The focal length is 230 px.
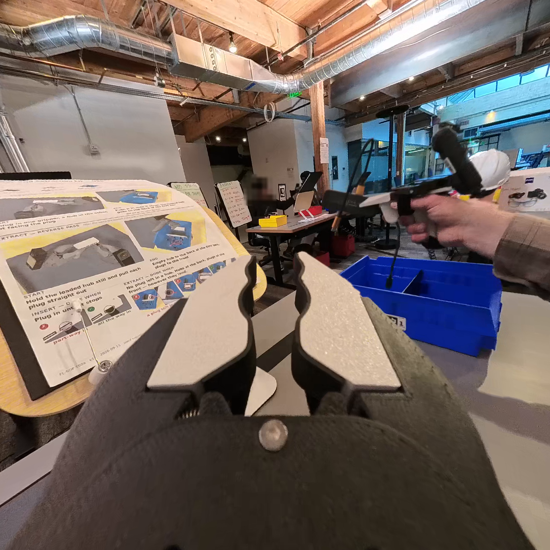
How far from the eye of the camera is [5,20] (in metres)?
2.35

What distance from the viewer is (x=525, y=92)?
16.224ft

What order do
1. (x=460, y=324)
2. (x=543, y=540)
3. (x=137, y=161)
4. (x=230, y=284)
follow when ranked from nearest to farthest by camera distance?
(x=230, y=284)
(x=543, y=540)
(x=460, y=324)
(x=137, y=161)

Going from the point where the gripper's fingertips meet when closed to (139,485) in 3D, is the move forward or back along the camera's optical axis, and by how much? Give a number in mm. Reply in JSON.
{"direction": "back", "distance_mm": 100}

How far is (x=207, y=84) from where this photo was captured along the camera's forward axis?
4.58m

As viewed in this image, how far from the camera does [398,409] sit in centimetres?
5.7

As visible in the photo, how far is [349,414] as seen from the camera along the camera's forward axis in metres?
0.06

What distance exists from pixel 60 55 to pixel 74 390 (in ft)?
13.91

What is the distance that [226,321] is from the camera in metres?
0.08

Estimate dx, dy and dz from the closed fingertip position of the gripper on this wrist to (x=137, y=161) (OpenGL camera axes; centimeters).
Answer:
(-232.8, 190.1, -375.1)

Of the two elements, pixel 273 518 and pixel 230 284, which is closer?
pixel 273 518

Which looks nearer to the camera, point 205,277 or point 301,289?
point 301,289

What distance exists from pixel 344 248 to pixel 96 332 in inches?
140.91

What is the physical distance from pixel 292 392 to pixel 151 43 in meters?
3.63

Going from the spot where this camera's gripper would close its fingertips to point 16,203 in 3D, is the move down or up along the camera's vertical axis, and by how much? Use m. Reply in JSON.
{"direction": "up", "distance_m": 0.089}

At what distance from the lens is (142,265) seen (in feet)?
1.07

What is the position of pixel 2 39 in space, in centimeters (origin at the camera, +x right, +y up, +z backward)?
(-244.3, 211.2, -207.1)

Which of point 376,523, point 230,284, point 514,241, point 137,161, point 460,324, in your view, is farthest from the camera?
point 137,161

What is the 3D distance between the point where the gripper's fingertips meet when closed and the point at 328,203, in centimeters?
40.6

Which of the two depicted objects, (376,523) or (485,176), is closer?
(376,523)

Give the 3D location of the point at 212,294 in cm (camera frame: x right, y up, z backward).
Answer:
(-2.5, -0.8, -9.5)

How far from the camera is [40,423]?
140.3 cm

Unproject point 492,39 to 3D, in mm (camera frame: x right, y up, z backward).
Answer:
(2581, 2802, -2741)

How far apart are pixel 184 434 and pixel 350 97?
5168mm

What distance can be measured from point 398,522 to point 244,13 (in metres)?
4.37

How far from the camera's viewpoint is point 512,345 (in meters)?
0.41

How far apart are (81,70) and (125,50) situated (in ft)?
2.70
